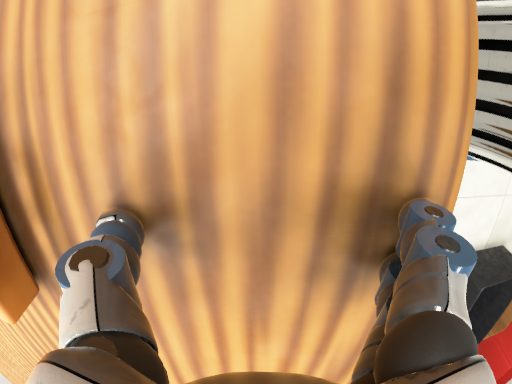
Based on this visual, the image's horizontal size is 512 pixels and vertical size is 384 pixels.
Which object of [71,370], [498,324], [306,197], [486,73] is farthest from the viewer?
[498,324]

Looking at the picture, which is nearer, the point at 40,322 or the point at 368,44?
the point at 368,44

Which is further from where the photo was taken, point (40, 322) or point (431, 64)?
point (40, 322)

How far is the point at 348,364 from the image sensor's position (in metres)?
0.173

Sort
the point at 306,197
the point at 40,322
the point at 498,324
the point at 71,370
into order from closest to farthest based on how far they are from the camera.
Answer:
the point at 71,370 → the point at 306,197 → the point at 40,322 → the point at 498,324

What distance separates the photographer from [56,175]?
10.6 cm

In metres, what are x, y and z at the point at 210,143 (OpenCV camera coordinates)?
(-0.018, -0.019, 0.100)

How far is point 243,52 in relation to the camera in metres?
0.085

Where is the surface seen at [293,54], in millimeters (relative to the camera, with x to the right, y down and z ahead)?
(14, -50, 85)

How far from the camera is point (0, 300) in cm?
9.7

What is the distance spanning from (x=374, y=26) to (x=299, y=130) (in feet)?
0.171

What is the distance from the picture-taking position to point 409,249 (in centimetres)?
7.5

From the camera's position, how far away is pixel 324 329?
0.489 feet

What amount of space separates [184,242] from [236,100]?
7.0 cm

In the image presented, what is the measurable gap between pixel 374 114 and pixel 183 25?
81mm

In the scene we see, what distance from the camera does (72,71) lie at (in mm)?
85

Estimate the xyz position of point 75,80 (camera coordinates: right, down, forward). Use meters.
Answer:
(-0.079, -0.049, 0.087)

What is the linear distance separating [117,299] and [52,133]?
9.2 cm

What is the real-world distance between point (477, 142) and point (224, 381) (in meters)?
0.444

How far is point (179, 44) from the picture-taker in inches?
3.28

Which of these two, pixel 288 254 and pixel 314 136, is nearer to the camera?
pixel 314 136

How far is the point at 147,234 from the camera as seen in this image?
0.119 meters

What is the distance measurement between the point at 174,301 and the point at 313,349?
10.4 cm
